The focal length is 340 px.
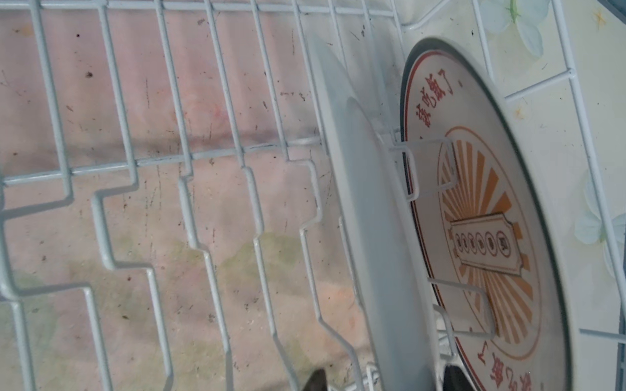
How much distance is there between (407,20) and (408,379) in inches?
10.70

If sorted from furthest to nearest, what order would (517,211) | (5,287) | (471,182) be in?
(5,287) → (471,182) → (517,211)

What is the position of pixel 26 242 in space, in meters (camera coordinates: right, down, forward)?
(-0.139, 0.022, 0.204)

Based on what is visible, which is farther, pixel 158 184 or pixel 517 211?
pixel 158 184

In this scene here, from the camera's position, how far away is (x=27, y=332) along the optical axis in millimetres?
200

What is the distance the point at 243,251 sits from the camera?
226 millimetres

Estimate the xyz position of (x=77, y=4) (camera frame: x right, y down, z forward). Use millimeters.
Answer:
(-126, -100, 219)

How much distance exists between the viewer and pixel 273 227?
231 mm

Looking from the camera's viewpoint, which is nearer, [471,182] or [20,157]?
[471,182]

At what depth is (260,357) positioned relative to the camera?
8.74 inches

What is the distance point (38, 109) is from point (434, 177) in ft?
0.704

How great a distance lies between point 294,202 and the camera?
0.773 feet

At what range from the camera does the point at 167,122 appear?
22.4 cm

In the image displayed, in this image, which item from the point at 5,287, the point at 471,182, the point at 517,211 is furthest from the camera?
the point at 5,287

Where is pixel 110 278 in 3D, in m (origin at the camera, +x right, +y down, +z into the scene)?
(-0.105, 0.042, 0.210)

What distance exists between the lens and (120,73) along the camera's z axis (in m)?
0.222

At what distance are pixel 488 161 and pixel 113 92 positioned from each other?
20.8 cm

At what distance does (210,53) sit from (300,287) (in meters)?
0.153

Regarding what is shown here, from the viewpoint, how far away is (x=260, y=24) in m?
0.242

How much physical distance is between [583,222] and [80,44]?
16.88 inches

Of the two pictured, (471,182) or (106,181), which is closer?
(471,182)

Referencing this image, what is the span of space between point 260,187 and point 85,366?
4.83 inches

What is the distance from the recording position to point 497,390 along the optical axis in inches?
5.98
